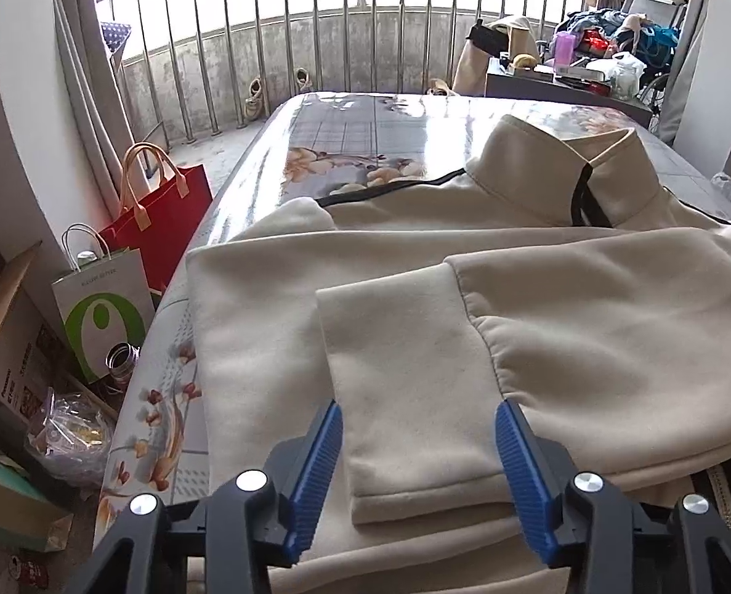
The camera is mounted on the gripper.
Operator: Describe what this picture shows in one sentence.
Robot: A two-jawed gripper is held over a beige garment lying on a table with a shiny patterned cover, with bags on the floor to the left and metal bars behind.
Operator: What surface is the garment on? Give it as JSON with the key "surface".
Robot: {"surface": "table with a shiny floral-patterned cover"}
Operator: Which is at less depth: the railing at column 351, row 39 or the floral table at column 351, row 130? Reply in plain English.
Robot: Closer: the floral table
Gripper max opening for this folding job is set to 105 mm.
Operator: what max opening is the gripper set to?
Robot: 105 mm
Operator: Tell me the distance between the camera and point column 303, row 46. [m] Roughly is fine. Reply in plain English.
Robot: The depth is 1.64m.
Operator: What distance is point column 382, row 217 from the camera at (m)? Roughly is fine. Reply in plain English.
Robot: Roughly 0.25m from the viewpoint.
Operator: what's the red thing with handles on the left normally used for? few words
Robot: carrying things
